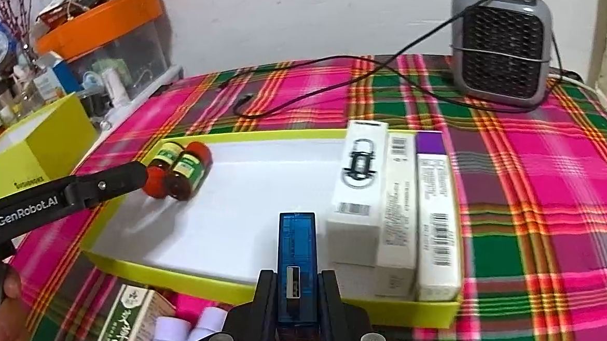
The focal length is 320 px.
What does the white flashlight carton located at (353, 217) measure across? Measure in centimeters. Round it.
I'd say 3 centimeters.
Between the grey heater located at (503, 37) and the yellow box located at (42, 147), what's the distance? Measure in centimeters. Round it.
That's roughly 60 centimeters.
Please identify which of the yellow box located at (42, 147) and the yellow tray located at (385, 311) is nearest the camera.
The closer one is the yellow tray.
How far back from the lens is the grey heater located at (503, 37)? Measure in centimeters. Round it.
26 centimeters.
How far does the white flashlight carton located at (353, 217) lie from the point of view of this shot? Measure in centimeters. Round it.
Roughly 17 centimeters from the viewpoint.
